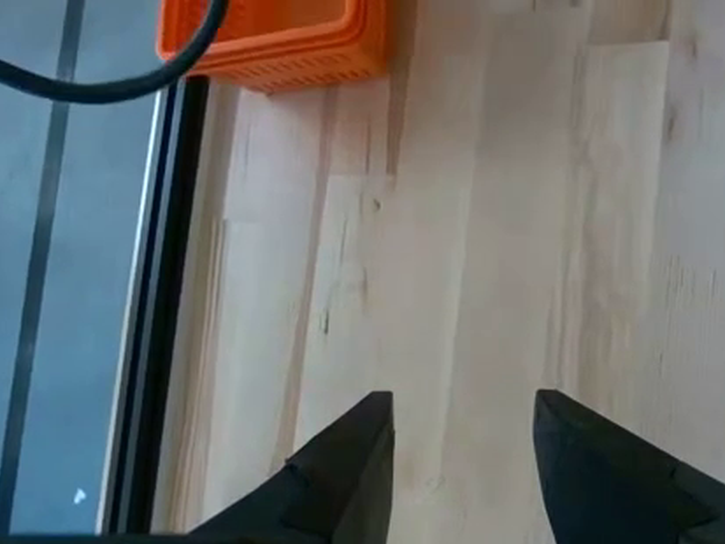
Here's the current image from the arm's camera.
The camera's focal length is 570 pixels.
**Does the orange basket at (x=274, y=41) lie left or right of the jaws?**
Hmm, left.

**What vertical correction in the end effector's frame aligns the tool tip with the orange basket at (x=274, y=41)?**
It's 9.1cm up in the gripper's frame.

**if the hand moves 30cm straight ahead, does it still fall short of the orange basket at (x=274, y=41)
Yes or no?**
no

